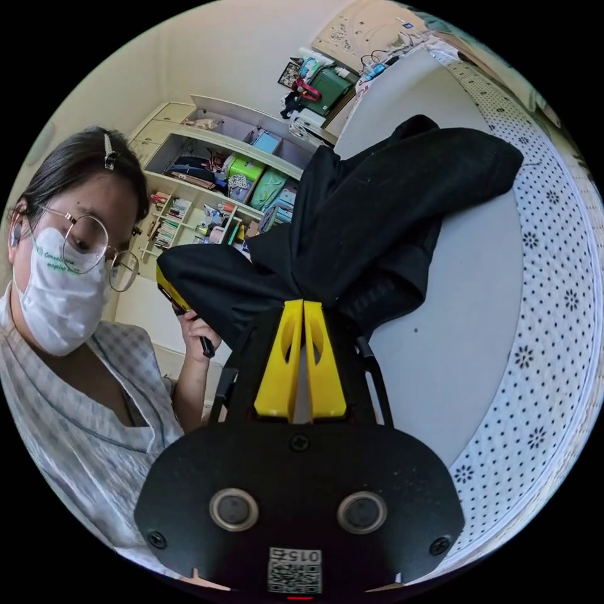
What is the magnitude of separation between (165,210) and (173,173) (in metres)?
0.755

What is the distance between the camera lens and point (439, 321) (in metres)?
0.111

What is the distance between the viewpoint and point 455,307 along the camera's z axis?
0.102 m

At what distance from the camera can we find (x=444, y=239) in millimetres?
118

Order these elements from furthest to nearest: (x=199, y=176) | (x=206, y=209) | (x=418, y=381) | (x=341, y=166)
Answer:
(x=206, y=209) > (x=199, y=176) > (x=341, y=166) > (x=418, y=381)

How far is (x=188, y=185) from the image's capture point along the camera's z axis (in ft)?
6.461

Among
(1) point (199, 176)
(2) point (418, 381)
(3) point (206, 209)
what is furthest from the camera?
(3) point (206, 209)

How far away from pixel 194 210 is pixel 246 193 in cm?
116.7

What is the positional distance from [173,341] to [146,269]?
1398 millimetres

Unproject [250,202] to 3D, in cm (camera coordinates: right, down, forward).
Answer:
(-87.1, -172.9, 253.7)

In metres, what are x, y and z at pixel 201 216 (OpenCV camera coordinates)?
(-1.894, -1.708, 2.730)

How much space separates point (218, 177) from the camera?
2.185m

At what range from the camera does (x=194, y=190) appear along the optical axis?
2094 millimetres

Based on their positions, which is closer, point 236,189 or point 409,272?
point 409,272

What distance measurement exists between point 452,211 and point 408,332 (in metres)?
0.117

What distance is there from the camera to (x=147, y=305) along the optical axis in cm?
238.4

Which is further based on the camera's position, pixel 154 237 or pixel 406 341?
pixel 154 237

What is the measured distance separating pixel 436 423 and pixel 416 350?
5.7 cm

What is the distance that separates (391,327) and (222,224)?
302.9 cm

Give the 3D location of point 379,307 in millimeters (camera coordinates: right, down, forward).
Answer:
(67, -1, 150)

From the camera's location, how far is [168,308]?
8.328ft

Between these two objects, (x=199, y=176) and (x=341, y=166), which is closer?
(x=341, y=166)

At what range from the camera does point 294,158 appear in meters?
2.676
